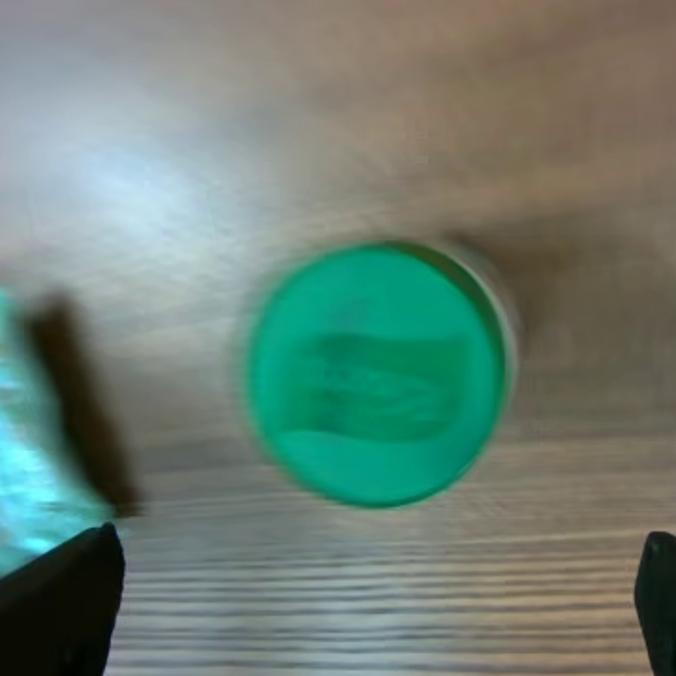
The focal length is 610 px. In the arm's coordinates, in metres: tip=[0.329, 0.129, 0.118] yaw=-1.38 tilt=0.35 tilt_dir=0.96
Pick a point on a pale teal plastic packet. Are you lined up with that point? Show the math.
Pale teal plastic packet: at (6, 500)
Spot straight below the gripper: (432, 447)
Gap right in the picture ≈ -0.194 m
Gap up in the picture ≈ -0.065 m
Picture right, in the arm's axes = (cos(yaw), sin(yaw)) = (cos(-1.38), sin(-1.38)) = (0.190, -0.982)
Picture up, in the arm's axes = (-sin(yaw), cos(yaw)) = (0.982, 0.190)
Move = gap right × picture right + gap up × picture up = -0.194 × (0.190, -0.982) + (-0.065) × (0.982, 0.190) = (-0.101, 0.178) m
Goal = tip + move = (0.329, 0.129) + (-0.101, 0.178) = (0.228, 0.307) m
Length of the move = √((-0.101)² + 0.178²) = 0.205 m
Lined up (within 0.02 m)? 0.205 ≥ 0.02, so no
